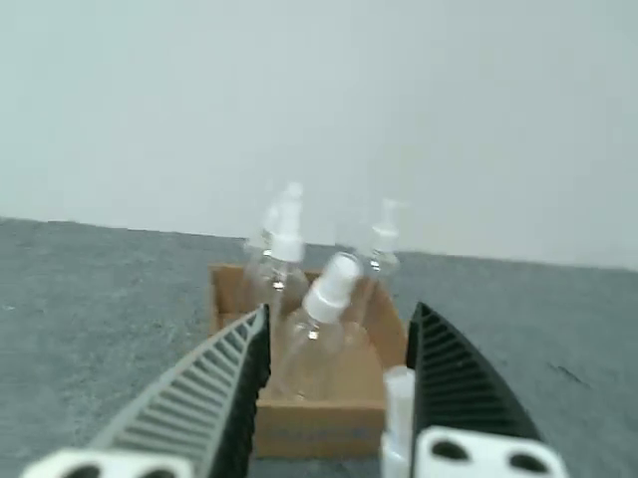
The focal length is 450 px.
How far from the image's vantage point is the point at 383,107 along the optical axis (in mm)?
496

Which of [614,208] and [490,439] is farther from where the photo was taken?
[614,208]

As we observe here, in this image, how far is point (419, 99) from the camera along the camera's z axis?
19.54 inches

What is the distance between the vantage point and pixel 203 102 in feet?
1.532

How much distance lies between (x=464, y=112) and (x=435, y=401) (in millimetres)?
484

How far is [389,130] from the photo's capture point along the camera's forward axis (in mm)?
512

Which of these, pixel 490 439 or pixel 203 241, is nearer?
pixel 490 439

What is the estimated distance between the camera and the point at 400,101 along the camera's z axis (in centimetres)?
49.5

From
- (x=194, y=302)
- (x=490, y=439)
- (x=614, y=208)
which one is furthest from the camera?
(x=614, y=208)

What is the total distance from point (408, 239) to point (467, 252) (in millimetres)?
93

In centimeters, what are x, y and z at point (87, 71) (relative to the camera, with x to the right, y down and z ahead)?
(-22.0, -16.5, 43.5)

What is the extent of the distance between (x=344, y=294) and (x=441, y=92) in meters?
0.317

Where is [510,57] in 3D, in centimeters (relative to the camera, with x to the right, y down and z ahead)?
(21.0, -20.1, 48.8)

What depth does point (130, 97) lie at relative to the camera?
45.4 centimetres

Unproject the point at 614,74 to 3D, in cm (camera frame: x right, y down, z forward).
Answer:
(34.1, -19.3, 51.5)

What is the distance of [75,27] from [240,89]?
0.156 meters

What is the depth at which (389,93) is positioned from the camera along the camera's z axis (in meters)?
0.488

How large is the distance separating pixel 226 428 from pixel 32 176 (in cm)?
50.5

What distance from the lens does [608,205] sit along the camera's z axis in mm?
618

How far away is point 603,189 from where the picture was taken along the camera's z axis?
0.601 meters

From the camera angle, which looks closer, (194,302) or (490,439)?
(490,439)

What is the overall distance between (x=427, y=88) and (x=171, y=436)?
481mm

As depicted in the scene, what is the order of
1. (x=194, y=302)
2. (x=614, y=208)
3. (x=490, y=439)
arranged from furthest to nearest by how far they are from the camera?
(x=614, y=208), (x=194, y=302), (x=490, y=439)
